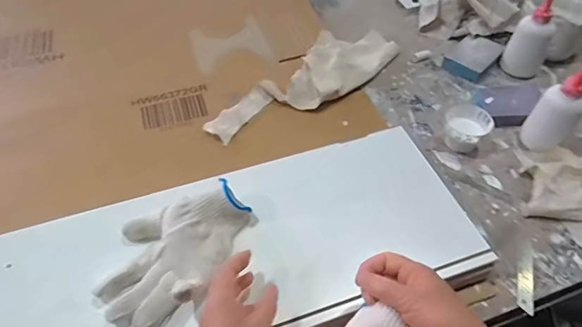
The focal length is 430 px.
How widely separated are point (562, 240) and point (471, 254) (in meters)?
0.145

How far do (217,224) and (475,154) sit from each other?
408 millimetres

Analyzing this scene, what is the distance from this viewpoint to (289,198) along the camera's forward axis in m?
0.550

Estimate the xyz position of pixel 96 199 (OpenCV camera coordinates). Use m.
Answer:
(-0.458, 0.084, 1.006)

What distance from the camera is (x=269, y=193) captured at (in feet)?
1.790

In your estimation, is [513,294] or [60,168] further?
[60,168]

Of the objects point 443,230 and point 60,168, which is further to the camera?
point 60,168

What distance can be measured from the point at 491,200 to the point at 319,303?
283mm

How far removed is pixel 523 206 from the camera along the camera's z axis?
0.566 meters

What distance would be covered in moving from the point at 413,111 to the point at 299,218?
0.951ft

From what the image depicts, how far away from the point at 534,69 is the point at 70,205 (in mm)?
989

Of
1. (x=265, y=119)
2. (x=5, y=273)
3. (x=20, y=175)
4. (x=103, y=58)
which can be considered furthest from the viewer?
(x=103, y=58)

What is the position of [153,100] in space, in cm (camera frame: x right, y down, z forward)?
(-23.0, -10.6, 71.5)

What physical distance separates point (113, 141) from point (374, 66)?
2.176 ft

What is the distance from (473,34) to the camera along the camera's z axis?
2.567 ft

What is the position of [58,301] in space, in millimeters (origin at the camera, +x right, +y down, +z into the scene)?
(-262, 155, 481)

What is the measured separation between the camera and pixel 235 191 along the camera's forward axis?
1.740 feet

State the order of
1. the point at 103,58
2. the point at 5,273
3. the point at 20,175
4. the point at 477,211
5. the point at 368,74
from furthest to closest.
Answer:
1. the point at 103,58
2. the point at 20,175
3. the point at 368,74
4. the point at 477,211
5. the point at 5,273

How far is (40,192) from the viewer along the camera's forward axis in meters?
0.947

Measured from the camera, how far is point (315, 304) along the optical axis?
485 millimetres

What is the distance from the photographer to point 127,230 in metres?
0.491

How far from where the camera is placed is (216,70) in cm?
73.3

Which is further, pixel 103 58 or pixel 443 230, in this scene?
pixel 103 58
